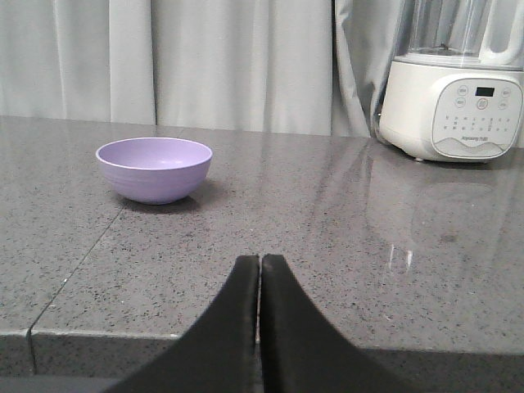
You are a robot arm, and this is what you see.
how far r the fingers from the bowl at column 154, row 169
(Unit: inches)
13.0in
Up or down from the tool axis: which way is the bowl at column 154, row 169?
down
